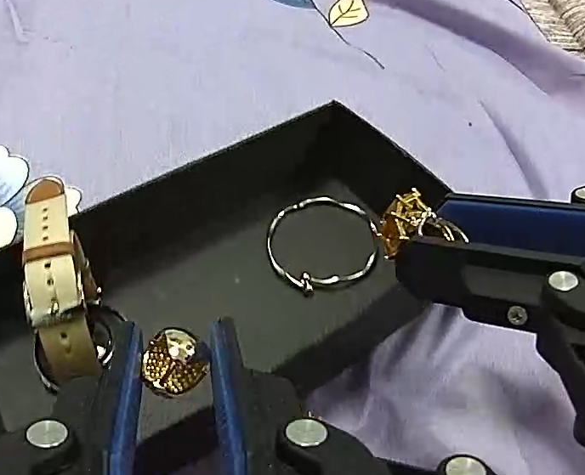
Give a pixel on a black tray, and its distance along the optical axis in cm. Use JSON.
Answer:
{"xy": [197, 189], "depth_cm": 21.5}

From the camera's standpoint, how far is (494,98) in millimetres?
318

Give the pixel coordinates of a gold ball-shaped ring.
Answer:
(176, 364)

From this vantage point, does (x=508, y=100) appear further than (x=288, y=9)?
No

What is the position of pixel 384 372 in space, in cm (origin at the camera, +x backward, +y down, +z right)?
(-20.1, 5.3, 3.8)

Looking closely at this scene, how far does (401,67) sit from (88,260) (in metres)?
0.234

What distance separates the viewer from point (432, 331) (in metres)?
0.213

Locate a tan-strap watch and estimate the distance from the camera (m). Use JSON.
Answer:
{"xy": [57, 283], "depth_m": 0.147}

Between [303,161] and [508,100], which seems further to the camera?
[508,100]

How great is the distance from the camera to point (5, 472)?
6.4 centimetres

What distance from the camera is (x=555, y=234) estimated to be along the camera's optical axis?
135 mm

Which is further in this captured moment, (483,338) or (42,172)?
(42,172)

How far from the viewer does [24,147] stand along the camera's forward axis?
10.16 inches

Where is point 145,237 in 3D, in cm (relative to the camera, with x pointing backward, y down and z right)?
(-21.3, 0.0, -6.1)

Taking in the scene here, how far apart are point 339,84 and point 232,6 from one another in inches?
4.65

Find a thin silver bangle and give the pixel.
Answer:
(322,241)

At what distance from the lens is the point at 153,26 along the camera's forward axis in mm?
341

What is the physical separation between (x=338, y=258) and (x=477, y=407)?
9.0 centimetres

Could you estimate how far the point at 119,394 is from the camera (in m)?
0.089

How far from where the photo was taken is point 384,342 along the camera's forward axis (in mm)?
209

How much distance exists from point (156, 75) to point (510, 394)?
0.874ft
